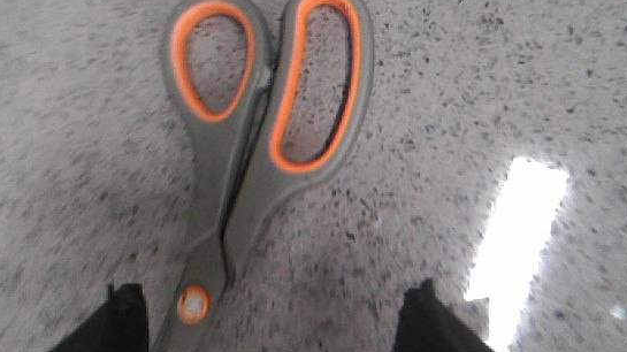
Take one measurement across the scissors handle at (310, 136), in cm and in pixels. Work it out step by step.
Physical size ≈ 3.1 cm
Edge pixels: (262, 123), (350, 148)
Size in pixels = √((350 − 262)² + (148 − 123)²) = 91 px
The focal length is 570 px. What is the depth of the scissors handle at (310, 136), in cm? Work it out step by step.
Depth = focal length × physical size / size in pixels = 570 × 3.1 / 91 = 19.4 cm
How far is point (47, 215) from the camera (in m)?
0.21
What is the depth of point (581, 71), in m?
0.19
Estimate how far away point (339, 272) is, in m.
0.20
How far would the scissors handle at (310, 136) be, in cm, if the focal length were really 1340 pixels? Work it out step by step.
Depth = focal length × physical size / size in pixels = 1340 × 3.1 / 91 = 45.6 cm
